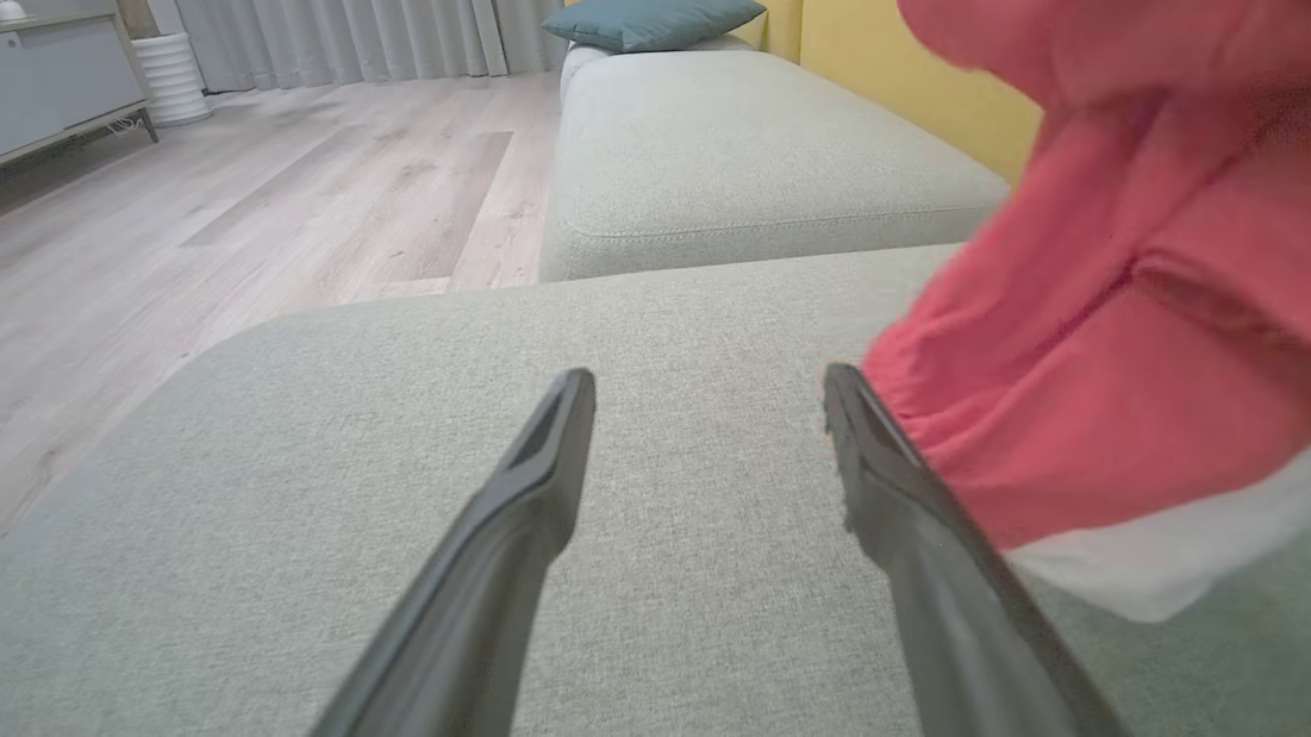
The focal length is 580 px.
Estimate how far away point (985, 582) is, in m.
0.063
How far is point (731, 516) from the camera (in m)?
0.232
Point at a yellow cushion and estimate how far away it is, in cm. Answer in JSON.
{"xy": [862, 50], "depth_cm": 113.6}
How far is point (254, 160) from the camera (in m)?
2.005
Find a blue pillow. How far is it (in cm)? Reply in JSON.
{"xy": [655, 18], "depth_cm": 150.5}
